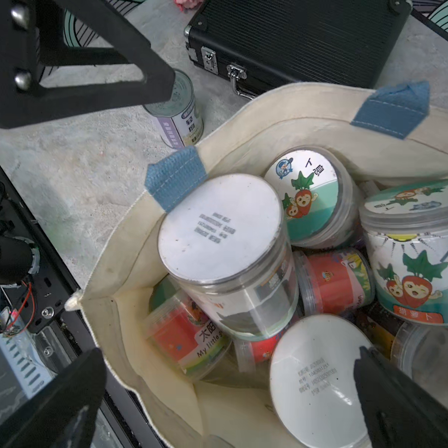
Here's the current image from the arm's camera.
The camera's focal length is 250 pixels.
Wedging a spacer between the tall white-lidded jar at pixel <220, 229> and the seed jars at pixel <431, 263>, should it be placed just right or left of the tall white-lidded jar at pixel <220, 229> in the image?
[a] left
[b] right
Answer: b
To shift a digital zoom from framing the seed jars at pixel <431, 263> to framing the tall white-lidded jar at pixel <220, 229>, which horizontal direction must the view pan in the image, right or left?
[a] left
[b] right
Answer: a
